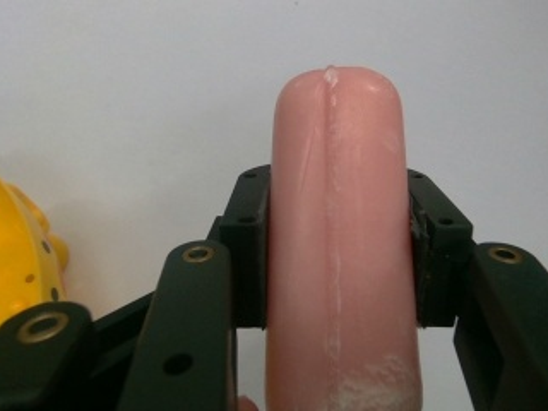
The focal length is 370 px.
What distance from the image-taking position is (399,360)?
0.072m

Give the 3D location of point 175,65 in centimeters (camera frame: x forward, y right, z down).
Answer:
(26.5, -6.8, -9.7)

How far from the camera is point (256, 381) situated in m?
0.181

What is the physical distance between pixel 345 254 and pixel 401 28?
0.272 metres

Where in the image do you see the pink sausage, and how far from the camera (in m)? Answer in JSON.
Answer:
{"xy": [341, 249], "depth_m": 0.077}

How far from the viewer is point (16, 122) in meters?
0.242

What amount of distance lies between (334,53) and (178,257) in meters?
0.240

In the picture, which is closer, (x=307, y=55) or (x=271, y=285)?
(x=271, y=285)

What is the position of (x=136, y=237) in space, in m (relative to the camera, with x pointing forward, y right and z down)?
(0.211, -0.075, 0.017)

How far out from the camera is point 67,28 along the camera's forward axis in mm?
277

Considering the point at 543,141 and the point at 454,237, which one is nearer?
the point at 454,237

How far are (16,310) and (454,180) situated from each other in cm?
24.3

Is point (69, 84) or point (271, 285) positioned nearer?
point (271, 285)

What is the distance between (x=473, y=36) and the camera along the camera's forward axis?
0.933 feet

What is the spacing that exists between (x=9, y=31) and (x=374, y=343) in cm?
32.2

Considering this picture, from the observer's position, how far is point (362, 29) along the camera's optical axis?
285mm

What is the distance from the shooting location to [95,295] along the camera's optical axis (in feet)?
0.647

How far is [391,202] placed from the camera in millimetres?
82
